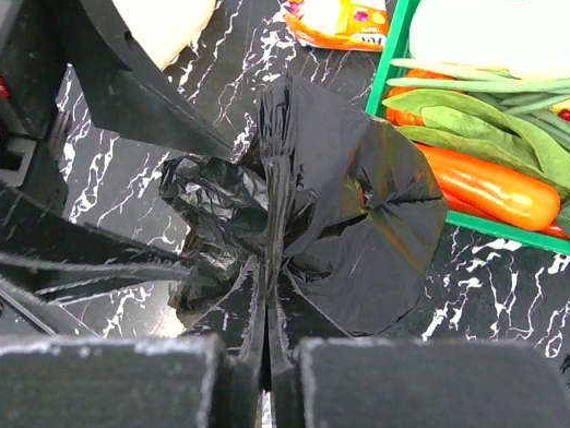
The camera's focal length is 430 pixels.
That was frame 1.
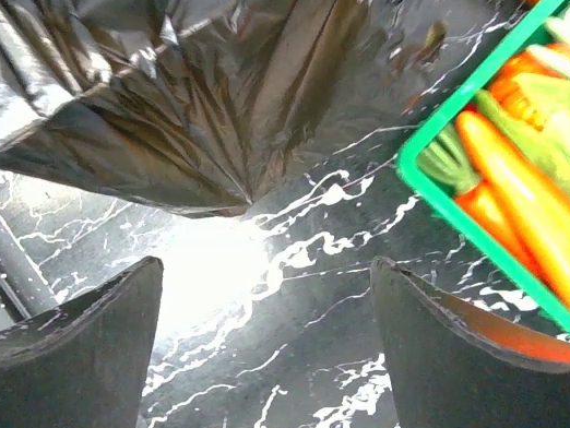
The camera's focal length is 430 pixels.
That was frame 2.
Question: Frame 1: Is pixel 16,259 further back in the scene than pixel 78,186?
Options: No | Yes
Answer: No

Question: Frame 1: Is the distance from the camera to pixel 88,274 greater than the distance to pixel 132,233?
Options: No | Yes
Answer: No

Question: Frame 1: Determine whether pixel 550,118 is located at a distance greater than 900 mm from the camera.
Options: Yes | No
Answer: No

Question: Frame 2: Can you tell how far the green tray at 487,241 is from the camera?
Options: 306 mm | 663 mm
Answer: 306 mm

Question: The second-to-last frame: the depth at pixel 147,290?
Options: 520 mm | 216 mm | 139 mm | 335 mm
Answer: 520 mm

